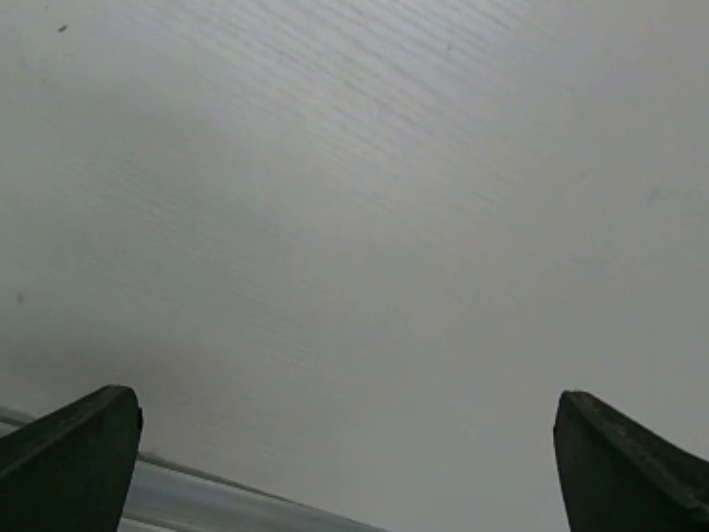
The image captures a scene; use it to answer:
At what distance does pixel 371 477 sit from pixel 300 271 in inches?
4.17

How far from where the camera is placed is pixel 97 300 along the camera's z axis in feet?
1.00

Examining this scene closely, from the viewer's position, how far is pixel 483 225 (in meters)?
0.34

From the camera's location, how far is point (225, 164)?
11.97 inches

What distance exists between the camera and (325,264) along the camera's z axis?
323mm

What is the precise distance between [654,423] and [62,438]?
338 millimetres

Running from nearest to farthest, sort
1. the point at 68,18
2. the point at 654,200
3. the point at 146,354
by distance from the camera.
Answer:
the point at 68,18 → the point at 146,354 → the point at 654,200

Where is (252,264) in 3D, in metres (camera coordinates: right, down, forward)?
(-0.042, 0.000, 0.315)

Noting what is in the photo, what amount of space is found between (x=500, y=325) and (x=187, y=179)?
0.15 metres

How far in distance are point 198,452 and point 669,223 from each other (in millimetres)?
243

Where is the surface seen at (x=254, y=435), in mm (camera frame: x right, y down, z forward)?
(-44, 75, 332)

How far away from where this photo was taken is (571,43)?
0.33m

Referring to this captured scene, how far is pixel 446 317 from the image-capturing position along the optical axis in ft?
1.12

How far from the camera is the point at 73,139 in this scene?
0.29 m

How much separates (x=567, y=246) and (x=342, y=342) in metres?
0.11

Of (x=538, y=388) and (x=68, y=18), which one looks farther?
(x=538, y=388)

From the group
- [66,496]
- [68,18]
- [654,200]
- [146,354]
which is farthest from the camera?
[654,200]

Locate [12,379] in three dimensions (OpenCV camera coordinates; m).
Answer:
(-0.138, 0.046, 0.303)

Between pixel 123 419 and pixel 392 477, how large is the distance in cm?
22.8

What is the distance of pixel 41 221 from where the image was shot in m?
0.29

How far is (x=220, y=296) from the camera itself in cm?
31.5

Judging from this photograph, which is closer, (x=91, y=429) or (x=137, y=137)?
(x=91, y=429)

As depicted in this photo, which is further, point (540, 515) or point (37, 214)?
point (540, 515)
